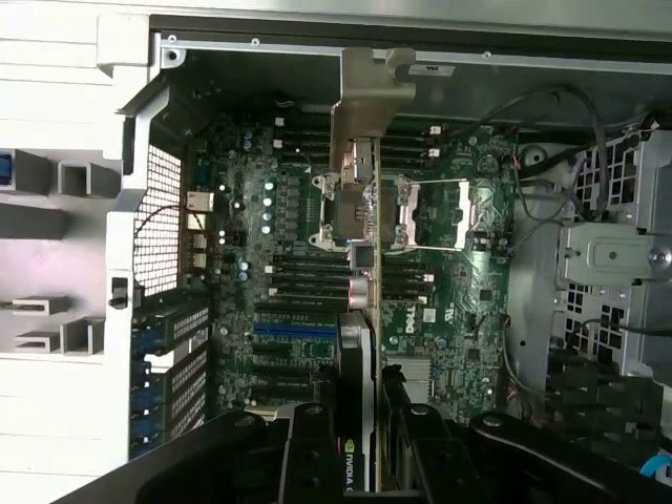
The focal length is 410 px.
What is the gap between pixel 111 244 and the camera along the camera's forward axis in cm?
24.8

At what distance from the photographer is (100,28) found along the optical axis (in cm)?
24.6

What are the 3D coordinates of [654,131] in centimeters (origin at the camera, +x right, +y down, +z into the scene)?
(24.8, -9.7, 31.7)

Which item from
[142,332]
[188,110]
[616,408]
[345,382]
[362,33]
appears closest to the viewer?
[345,382]

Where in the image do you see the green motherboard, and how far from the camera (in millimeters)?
(453, 285), 396 millimeters

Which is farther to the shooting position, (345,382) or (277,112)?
(277,112)

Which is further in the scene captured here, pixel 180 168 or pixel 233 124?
pixel 233 124

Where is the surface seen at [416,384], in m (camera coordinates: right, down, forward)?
(0.078, 0.122, 0.394)

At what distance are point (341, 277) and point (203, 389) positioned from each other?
167 mm

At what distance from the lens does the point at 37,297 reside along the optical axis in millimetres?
405

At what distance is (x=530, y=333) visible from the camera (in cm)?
41.2

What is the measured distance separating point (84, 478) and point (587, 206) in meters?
0.572

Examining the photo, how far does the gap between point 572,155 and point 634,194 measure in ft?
0.307

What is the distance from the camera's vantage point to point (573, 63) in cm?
24.8

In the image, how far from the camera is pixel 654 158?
0.318 metres

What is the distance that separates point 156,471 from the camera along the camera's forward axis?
79mm

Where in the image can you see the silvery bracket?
[370,96]

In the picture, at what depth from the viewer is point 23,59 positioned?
0.411 metres

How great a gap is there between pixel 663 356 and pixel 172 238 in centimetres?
40.4

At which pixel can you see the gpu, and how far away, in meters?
(356, 356), 0.140 meters
